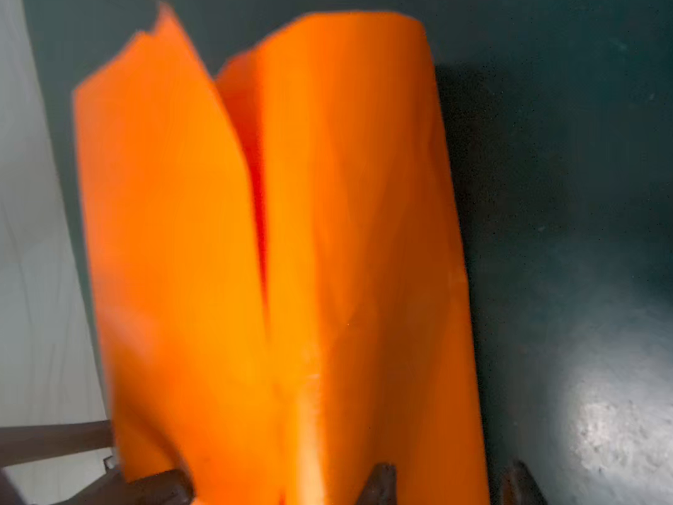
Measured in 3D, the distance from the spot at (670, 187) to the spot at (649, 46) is 0.037 metres.
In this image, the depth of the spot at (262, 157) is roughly 0.116 metres.
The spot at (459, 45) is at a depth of 0.149 metres.
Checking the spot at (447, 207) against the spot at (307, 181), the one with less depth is the spot at (307, 181).
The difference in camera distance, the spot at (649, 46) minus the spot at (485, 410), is -0.062 metres.
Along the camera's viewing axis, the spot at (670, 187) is 0.101 metres out.
